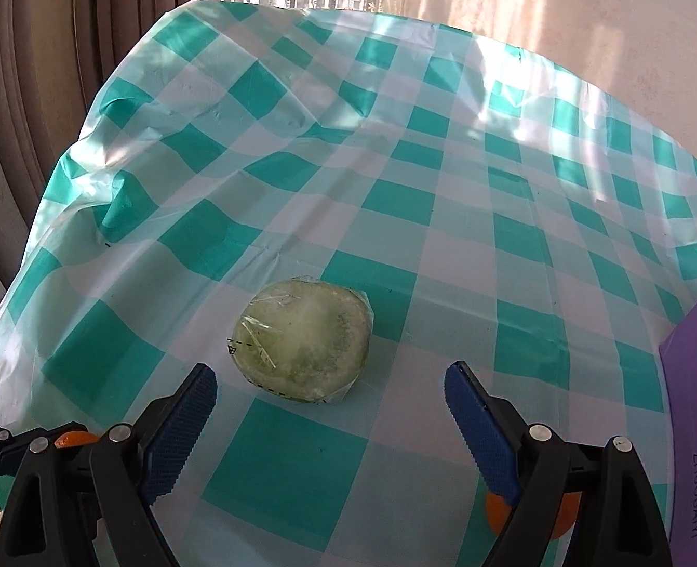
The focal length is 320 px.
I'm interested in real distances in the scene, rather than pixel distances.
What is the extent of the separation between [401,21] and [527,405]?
56.3cm

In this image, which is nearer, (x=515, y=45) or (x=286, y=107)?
(x=286, y=107)

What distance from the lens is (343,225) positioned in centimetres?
23.4

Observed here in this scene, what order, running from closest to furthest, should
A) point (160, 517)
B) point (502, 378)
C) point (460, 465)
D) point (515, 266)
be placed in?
point (160, 517), point (460, 465), point (502, 378), point (515, 266)

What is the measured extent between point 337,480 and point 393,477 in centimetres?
2.5

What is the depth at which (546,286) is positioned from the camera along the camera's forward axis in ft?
0.69

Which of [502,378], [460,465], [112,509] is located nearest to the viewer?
[112,509]

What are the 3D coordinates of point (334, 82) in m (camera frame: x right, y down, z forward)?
(-0.017, -0.285, 0.391)

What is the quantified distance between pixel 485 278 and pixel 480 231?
56 millimetres

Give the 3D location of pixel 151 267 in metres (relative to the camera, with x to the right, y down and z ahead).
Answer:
(-0.120, -0.010, 0.170)

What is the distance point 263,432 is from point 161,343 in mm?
77

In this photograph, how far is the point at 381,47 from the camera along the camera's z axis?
1.371 ft

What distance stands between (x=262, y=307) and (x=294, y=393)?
44 millimetres

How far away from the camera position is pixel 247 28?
0.29 m

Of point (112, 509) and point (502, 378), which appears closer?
point (112, 509)

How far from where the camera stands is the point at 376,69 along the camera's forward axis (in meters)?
0.42

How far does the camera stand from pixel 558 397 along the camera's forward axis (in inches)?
5.87

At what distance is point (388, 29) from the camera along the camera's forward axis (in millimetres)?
407

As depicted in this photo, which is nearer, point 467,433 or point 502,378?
point 467,433

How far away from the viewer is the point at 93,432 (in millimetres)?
109

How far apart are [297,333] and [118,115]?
0.29m

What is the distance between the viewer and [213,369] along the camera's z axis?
0.15m

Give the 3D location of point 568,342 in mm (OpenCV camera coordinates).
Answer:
(149, 39, 176)
